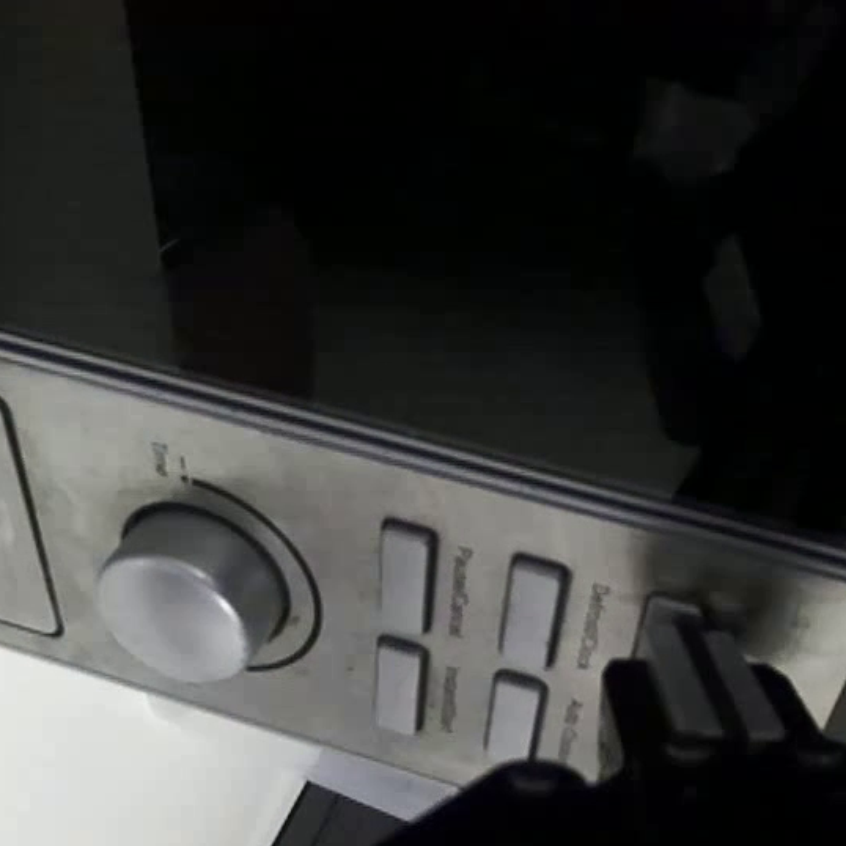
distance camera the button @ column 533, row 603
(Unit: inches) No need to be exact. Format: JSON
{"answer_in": 7}
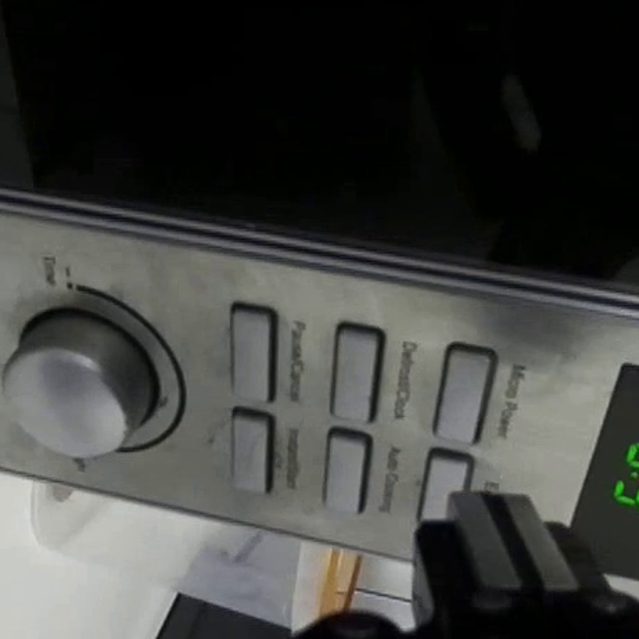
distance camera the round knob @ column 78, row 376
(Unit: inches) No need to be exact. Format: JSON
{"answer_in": 8}
